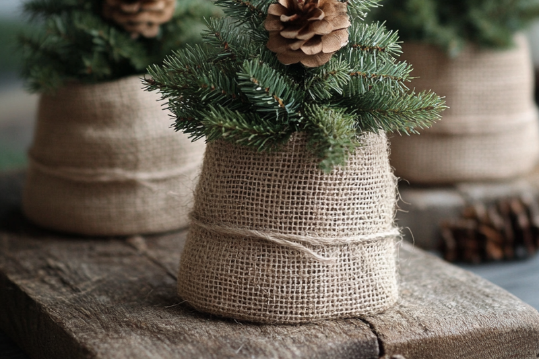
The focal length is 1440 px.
| grip width for the burlap pot cover at pixel <290, 234> (inches) | 4 |
| Euclidean the evergreen sprig at pixel <239, 40>–the pine cone at pixel <495, 232> (inches) | 9 |
| distance from camera to the evergreen sprig at pixel <239, 40> (inches) | 26 |
